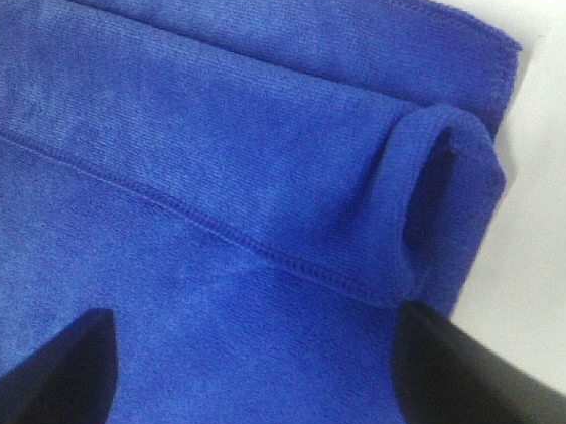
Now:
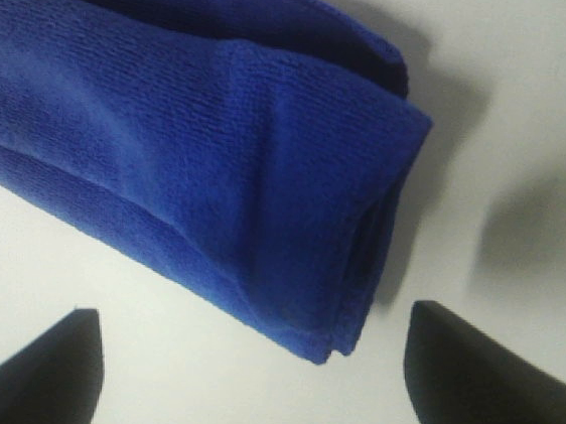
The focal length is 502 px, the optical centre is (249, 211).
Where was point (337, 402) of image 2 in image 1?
out of view
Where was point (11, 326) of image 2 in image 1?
out of view
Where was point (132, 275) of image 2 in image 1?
out of view
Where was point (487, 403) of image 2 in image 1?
on the gripper
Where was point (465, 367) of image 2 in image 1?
on the gripper
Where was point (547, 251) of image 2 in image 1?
out of view
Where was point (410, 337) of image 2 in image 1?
on the gripper
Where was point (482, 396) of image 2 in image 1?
on the gripper
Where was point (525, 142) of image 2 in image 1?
out of view
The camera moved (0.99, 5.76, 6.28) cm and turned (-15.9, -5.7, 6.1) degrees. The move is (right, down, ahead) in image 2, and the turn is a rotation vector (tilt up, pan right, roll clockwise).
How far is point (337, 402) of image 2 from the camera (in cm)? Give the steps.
Same point in image 1: out of view, so can't triangulate
Depth ≈ 18.1 cm
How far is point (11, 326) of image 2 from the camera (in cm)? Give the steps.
Same point in image 1: out of view, so can't triangulate
Depth ≈ 24.6 cm
